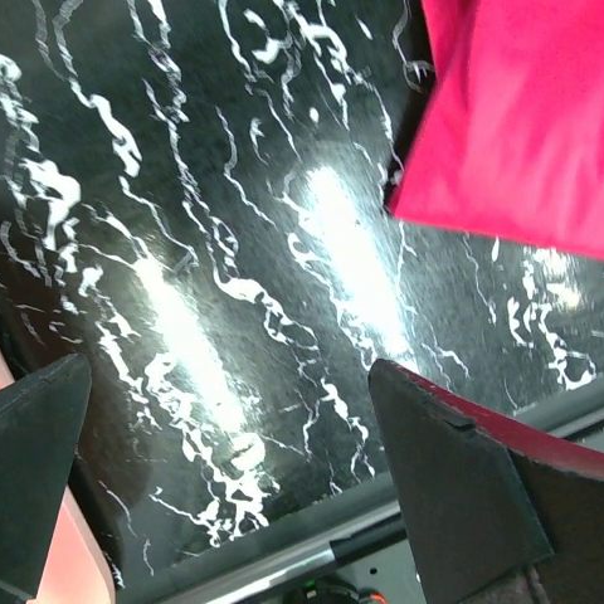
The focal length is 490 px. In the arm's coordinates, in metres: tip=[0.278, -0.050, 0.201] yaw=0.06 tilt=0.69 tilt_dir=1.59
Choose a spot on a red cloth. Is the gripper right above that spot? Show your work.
Red cloth: at (524, 154)
Spot straight below the gripper: (223, 286)
Error right in the picture ~ 0.183 m
Error up in the picture ~ 0.087 m
Picture right, in the arm's axes = (cos(yaw), sin(yaw)) = (cos(0.06), sin(0.06)) = (0.998, 0.060)
Picture up, in the arm's axes = (-sin(yaw), cos(yaw)) = (-0.060, 0.998)
Move = error right * picture right + error up * picture up = 0.183 * (0.998, 0.060) + 0.087 * (-0.060, 0.998) = (0.177, 0.098) m
Goal = tip + move = (0.278, -0.050) + (0.177, 0.098) = (0.455, 0.048) m
Distance to move = sqrt(0.177**2 + 0.098**2) = 0.202 m
Lined up (within 0.02 m)? 0.202 >= 0.02, so no
